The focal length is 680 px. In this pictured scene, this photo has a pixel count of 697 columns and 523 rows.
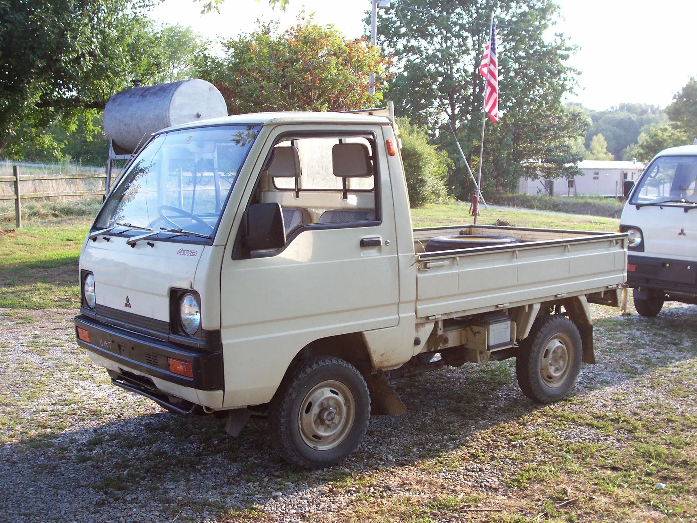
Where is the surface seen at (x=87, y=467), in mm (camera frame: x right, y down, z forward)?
(-1738, 1370, 4559)

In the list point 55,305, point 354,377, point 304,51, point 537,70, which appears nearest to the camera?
point 354,377

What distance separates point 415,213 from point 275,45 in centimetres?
1181

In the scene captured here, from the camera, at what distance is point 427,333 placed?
4910mm

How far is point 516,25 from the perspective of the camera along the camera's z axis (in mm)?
43406

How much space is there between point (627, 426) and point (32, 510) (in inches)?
168

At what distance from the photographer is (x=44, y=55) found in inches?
510

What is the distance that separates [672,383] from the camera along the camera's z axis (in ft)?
21.4

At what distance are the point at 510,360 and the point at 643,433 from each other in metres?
2.38

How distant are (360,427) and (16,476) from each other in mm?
2239

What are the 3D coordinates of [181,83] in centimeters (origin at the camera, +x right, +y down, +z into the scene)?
(-255, -270, 1042)

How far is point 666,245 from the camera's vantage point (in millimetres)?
8570

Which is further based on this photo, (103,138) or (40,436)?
(103,138)

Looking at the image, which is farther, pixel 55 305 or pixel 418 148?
pixel 418 148

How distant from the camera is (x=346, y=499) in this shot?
4129mm

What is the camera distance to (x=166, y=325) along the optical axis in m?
4.03

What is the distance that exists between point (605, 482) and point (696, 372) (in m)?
3.11

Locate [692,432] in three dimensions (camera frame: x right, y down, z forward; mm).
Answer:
(2650, 1314, 5270)

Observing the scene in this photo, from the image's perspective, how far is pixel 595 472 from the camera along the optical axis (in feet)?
14.9

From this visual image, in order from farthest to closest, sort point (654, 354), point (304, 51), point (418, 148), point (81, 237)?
1. point (418, 148)
2. point (81, 237)
3. point (304, 51)
4. point (654, 354)

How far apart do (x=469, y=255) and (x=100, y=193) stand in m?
18.3

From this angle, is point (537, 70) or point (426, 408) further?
point (537, 70)

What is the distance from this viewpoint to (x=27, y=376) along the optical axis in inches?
256
